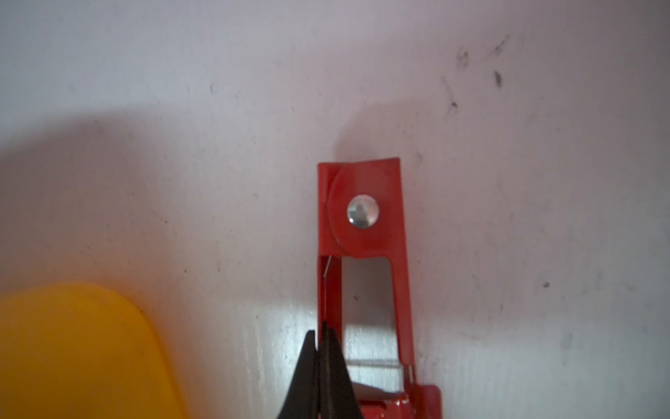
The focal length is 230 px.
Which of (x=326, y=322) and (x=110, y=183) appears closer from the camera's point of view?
(x=326, y=322)

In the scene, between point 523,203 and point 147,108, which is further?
point 147,108

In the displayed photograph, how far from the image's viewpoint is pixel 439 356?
0.10 m

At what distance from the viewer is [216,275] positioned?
0.360 feet

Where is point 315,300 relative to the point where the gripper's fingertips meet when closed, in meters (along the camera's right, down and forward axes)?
(-0.006, -0.013, 0.008)

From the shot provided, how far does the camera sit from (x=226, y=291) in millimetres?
110

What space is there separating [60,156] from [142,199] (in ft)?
0.16

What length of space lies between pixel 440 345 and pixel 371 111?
0.09 metres

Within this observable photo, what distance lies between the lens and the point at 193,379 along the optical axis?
119mm

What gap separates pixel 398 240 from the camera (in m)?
0.08

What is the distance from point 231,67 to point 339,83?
4.6cm

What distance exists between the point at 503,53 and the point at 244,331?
0.485ft

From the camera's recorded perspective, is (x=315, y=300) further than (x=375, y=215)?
Yes

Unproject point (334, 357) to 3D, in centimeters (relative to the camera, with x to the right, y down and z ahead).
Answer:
(0.2, 4.3, 7.3)

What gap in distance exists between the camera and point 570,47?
7.9 cm

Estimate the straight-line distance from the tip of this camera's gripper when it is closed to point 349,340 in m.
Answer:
0.01

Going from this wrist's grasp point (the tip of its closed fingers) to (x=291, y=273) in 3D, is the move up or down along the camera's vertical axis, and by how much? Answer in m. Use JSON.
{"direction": "up", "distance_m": 0.024}

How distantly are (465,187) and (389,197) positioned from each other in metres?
0.03

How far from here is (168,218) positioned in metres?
0.11

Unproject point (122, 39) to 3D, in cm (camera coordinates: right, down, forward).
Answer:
(-9.2, -7.1, 10.5)

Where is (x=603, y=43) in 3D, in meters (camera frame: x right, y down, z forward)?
(0.091, -0.051, 0.077)

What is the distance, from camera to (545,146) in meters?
0.08

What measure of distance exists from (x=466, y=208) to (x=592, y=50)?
0.06m

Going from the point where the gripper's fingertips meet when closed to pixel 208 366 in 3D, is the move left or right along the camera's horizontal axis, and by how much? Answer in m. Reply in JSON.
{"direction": "left", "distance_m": 0.060}

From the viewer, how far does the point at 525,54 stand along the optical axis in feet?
0.27
